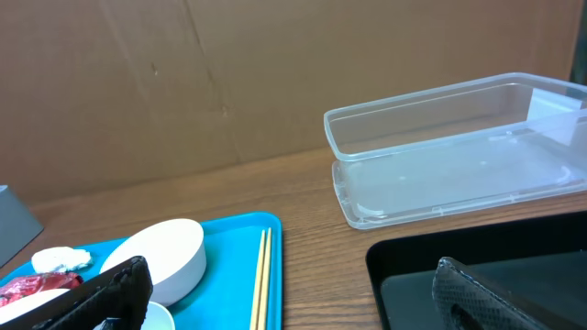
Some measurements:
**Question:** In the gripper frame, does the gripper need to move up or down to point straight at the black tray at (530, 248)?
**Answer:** down

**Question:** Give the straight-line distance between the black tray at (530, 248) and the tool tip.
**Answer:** ~30.5 centimeters

